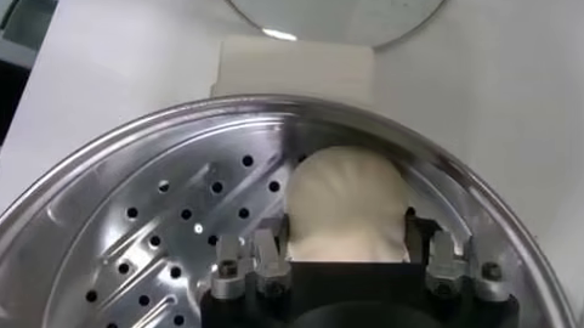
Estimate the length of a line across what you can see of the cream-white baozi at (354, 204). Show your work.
Actual size ≈ 7.4 cm
Opposite edges: (285, 204), (409, 204)
Size in pixels = 409 − 285 = 124 px
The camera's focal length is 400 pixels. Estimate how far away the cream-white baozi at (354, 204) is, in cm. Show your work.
Depth = focal length × actual size / size in pixels = 400 × 7.4 / 124 = 23.9 cm
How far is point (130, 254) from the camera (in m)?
0.239
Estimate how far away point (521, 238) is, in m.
0.177
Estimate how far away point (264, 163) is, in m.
0.241
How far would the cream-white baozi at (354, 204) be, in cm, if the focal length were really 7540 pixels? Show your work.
Depth = focal length × actual size / size in pixels = 7540 × 7.4 / 124 = 450.0 cm
